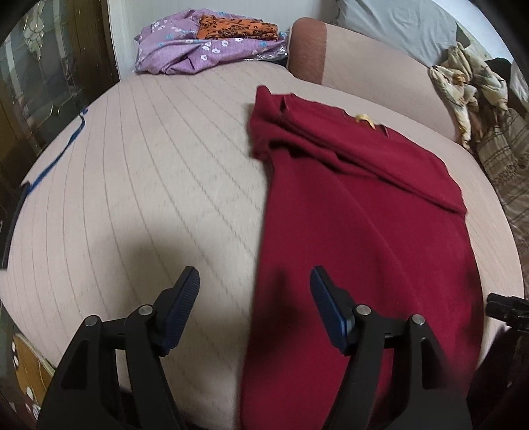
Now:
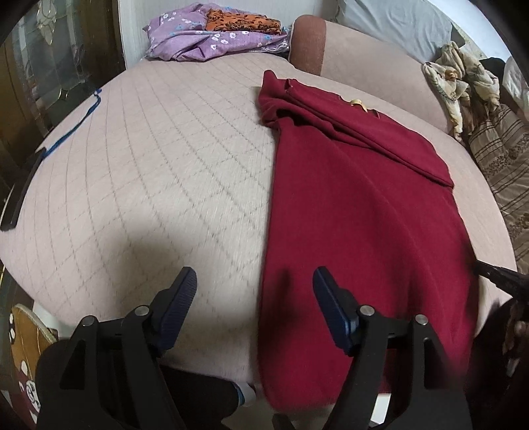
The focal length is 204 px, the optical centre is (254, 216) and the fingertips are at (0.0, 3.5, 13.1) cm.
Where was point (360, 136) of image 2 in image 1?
[365, 164]
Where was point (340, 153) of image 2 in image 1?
[342, 190]
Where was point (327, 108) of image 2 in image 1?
[329, 131]
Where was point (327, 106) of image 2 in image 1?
[329, 128]
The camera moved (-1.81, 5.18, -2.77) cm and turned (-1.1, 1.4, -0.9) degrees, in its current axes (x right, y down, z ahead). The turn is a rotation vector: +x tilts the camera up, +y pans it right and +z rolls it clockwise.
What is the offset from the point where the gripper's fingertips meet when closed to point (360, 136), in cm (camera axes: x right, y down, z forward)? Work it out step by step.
In image 1: (365, 164)
Lens distortion: too large to triangulate
Depth ≈ 25.5 cm
Right of the camera ≈ 15.7 cm
Down from the camera ≈ -11.9 cm
From the fingertips = (right, down, depth) - fingertips = (15.7, -11.9, 25.5) - (0.0, 3.5, 13.1) = (15.7, -15.4, 12.4) cm
Between the fingers? no
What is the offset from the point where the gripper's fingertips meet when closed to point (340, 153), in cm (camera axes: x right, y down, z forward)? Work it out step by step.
In image 1: (342, 190)
Lens distortion: too large to triangulate
Depth ≈ 21.6 cm
Right of the camera ≈ 10.1 cm
Down from the camera ≈ -7.3 cm
From the fingertips = (right, down, depth) - fingertips = (10.1, -7.3, 21.6) - (0.0, 3.5, 13.1) = (10.1, -10.8, 8.5) cm
Between the fingers? no
